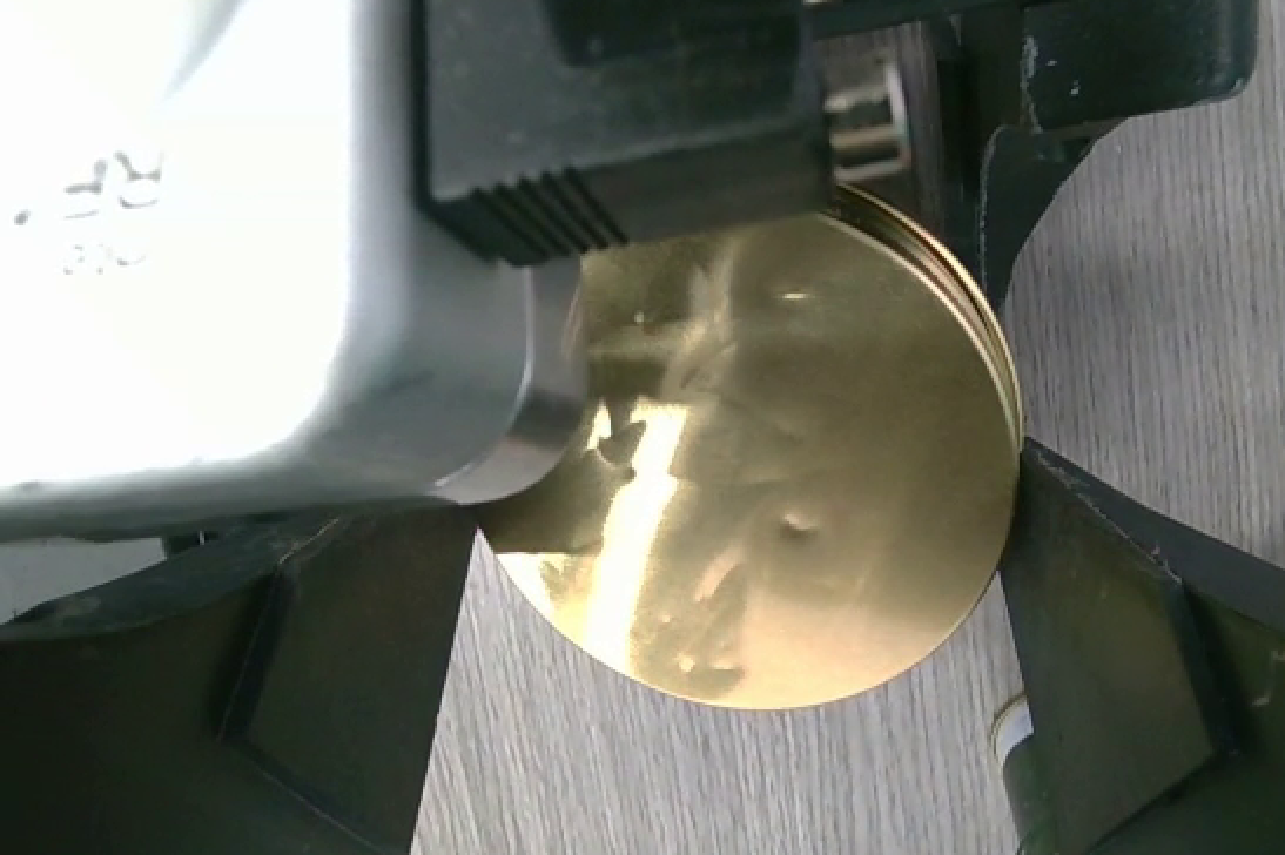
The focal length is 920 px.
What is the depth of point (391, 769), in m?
0.11
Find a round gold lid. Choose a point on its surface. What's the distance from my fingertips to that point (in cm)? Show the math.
Where the fingertips would meet: pixel (737, 460), depth ≈ 14.9 cm
Round gold lid: pixel (769, 520), depth ≈ 12.4 cm
Forward = object depth - fingertip depth = 12.4 - 14.9 = -2.5 cm
Right of the fingertips ≈ 0.5 cm
Down from the fingertips ≈ 0.5 cm
Total distance = √(forward² + right² + down²) = √((-2.5)² + 0.5² + 0.5²) = 2.6 cm
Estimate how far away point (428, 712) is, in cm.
12.1
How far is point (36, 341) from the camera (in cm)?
3.5
